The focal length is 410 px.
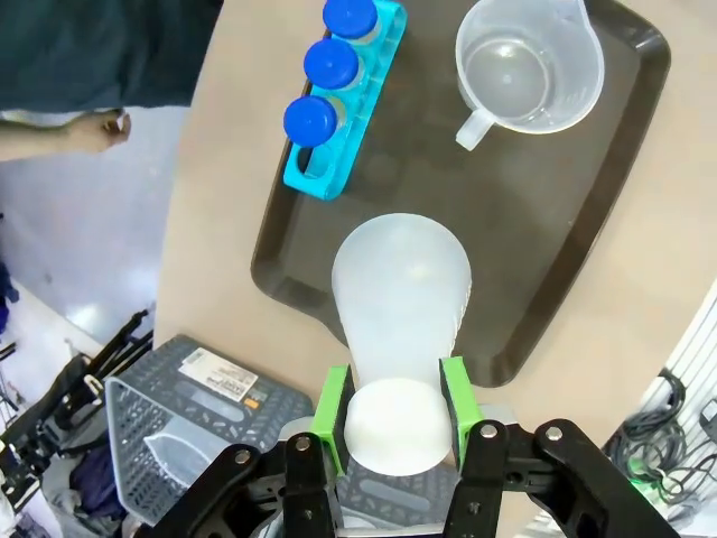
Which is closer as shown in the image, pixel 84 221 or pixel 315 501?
pixel 315 501

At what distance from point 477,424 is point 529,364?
0.33 m

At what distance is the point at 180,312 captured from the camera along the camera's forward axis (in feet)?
1.55

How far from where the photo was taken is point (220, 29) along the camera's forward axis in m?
0.34

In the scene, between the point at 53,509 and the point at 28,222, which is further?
the point at 28,222

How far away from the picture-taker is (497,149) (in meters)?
0.33

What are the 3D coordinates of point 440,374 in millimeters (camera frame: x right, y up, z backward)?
(29, -37, -145)

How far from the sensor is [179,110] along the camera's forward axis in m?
1.33

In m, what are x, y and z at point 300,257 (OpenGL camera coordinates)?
(-0.061, 0.018, -0.409)

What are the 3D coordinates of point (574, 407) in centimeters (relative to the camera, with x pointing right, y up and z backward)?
(24.9, -15.4, -41.4)

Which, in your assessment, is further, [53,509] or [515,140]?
[53,509]

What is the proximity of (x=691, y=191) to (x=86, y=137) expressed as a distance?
2.501 feet

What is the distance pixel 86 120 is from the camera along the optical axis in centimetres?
47.1

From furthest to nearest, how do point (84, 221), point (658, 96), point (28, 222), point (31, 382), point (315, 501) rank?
point (31, 382) > point (28, 222) > point (84, 221) > point (658, 96) > point (315, 501)

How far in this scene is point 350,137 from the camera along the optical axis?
31.4cm

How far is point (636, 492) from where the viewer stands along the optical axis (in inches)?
2.81

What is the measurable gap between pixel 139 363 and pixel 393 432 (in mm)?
386

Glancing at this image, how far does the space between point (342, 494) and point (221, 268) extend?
0.28 meters

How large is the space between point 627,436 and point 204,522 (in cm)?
68.7

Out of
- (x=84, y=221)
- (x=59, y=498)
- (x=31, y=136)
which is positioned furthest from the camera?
(x=84, y=221)

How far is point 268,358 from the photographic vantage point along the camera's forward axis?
470mm

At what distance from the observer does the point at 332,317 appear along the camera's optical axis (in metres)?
0.40

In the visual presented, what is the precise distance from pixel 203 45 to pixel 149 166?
1105mm
